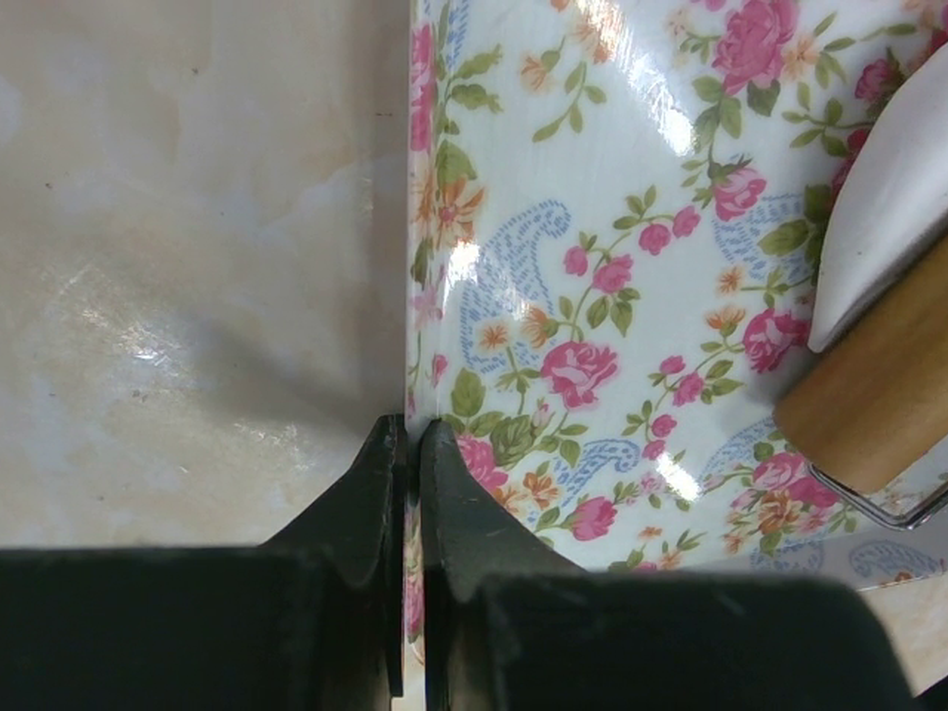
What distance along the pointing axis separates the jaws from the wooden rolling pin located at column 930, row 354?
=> ~1.2cm
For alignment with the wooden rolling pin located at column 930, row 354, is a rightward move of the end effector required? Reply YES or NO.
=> YES
